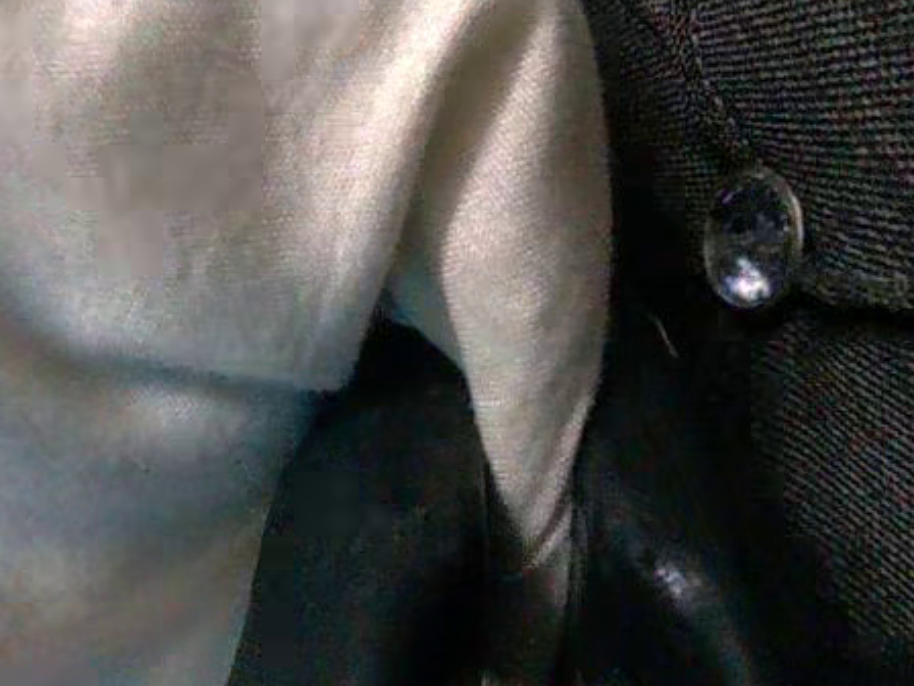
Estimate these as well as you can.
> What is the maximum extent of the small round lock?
12 mm.
